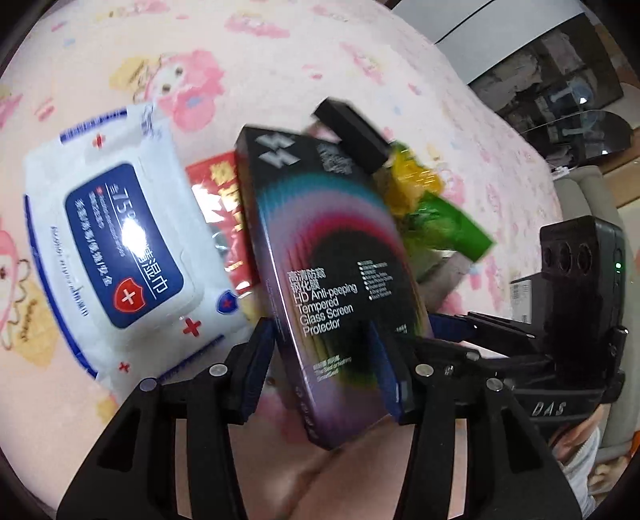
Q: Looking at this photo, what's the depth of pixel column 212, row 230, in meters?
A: I'd say 0.128 m.
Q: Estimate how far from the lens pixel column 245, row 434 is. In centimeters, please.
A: It's about 11.1 cm away.
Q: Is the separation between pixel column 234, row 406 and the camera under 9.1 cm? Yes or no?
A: Yes.
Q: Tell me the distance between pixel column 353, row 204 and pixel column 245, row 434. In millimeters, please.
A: Roughly 153 mm.
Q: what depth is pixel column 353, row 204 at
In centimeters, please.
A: It's roughly 14.8 cm from the lens.
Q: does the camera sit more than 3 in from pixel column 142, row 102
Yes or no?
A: Yes.
